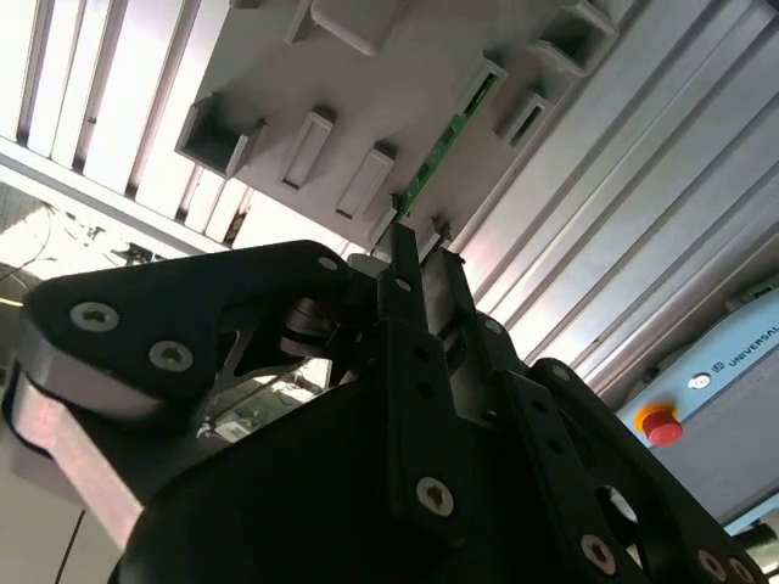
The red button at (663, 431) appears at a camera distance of 39.8 cm.
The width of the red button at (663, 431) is 2.6 cm.
